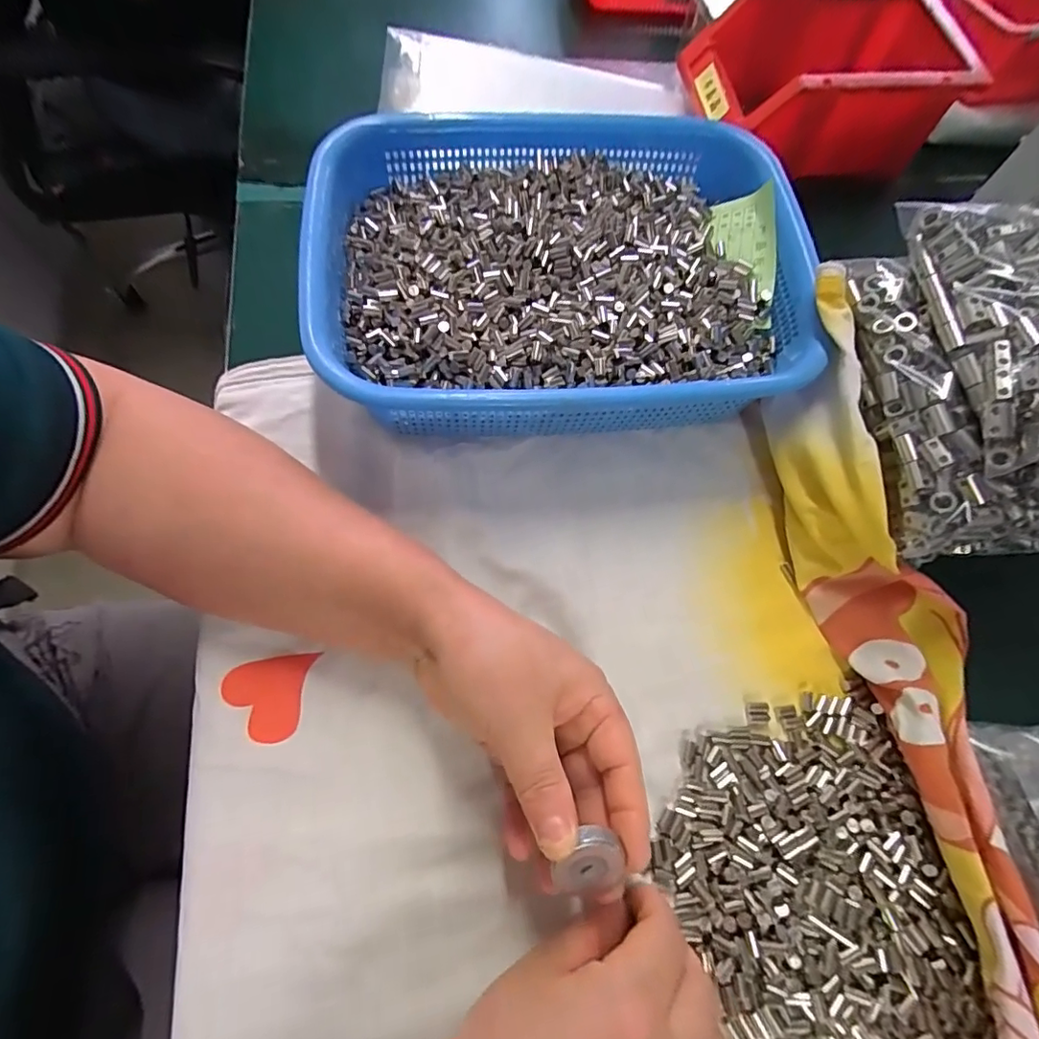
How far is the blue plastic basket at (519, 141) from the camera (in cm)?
33.6
